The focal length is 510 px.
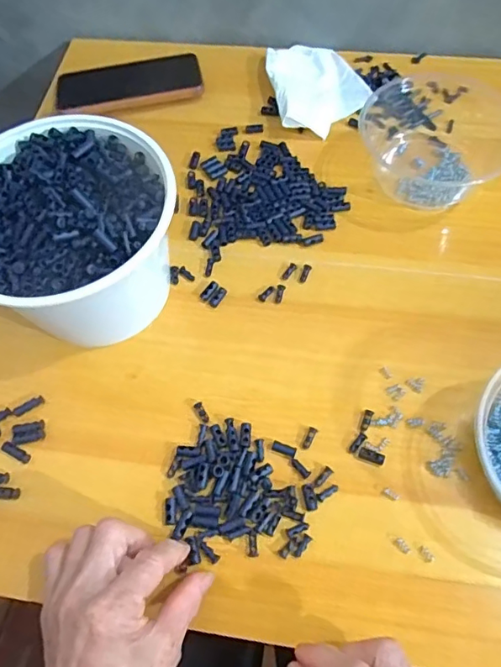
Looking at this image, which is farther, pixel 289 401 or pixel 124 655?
pixel 289 401

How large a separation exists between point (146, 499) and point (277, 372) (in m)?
0.138

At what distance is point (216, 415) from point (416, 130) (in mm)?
356

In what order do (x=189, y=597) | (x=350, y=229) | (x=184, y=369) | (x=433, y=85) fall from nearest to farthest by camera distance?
(x=189, y=597)
(x=184, y=369)
(x=350, y=229)
(x=433, y=85)

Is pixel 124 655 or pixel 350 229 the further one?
pixel 350 229

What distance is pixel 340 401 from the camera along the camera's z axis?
1.313ft

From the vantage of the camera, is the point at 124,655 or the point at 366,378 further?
the point at 366,378

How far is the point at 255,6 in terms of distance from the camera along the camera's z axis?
1.897ft

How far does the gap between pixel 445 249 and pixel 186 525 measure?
1.056ft

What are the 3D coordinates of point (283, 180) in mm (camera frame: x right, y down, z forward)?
(32, -150, 502)

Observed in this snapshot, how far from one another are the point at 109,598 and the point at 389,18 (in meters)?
0.612

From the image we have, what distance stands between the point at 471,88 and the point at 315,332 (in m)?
0.339

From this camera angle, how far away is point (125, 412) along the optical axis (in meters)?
0.404

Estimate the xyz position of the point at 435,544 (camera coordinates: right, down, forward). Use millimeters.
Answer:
(126, 145, 352)

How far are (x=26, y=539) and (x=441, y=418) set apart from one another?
1.035ft

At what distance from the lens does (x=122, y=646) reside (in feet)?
0.888

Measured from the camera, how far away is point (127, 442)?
1.291 feet

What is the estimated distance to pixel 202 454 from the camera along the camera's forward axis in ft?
1.249

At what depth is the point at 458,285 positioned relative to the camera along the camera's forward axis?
450 millimetres

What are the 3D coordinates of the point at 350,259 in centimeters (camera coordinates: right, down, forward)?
(9.0, -6.6, 45.9)

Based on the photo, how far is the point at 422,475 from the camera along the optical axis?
0.371 meters

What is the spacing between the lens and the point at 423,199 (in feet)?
1.588

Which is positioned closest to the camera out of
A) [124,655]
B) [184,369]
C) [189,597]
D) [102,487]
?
[124,655]
